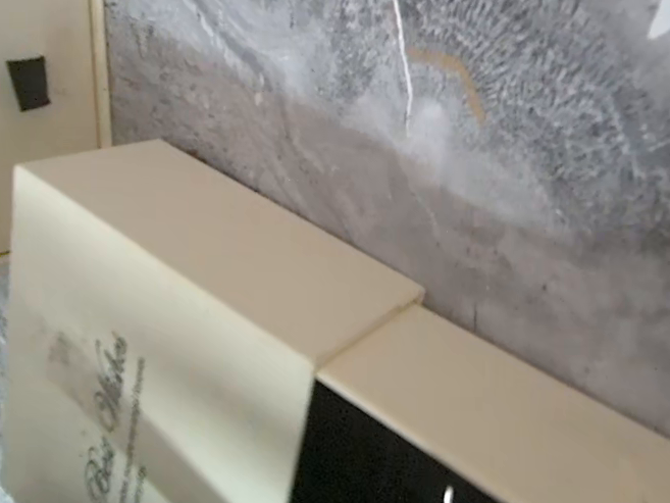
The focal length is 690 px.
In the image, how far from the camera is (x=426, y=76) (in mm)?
122

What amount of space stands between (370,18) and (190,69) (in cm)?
5.4

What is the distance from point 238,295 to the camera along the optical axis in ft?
0.386

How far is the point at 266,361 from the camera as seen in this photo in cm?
11.1

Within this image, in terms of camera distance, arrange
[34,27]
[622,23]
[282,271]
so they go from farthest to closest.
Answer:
[34,27] > [282,271] > [622,23]

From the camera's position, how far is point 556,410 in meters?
0.107

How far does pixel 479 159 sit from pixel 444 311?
0.096 feet

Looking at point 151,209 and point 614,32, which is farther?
point 151,209

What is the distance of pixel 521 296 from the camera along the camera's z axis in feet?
0.394

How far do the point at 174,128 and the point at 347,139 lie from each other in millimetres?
54

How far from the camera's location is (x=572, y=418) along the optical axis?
0.349ft

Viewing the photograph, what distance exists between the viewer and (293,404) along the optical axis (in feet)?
0.359

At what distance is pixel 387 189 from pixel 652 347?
0.055m

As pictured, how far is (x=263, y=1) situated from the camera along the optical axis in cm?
14.3

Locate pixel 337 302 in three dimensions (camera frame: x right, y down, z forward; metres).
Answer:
(0.001, 0.008, 0.121)

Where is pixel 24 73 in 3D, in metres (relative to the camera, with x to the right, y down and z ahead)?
(-0.069, -0.039, 0.162)

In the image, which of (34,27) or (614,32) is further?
(34,27)

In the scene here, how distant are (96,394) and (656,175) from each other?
0.366ft

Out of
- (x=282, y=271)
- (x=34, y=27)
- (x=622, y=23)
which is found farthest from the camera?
(x=34, y=27)

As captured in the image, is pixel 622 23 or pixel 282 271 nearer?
pixel 622 23

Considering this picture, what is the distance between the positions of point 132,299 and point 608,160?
0.086 m

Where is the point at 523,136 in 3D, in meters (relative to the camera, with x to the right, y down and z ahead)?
(0.032, -0.019, 0.112)

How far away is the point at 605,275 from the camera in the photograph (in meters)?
0.109
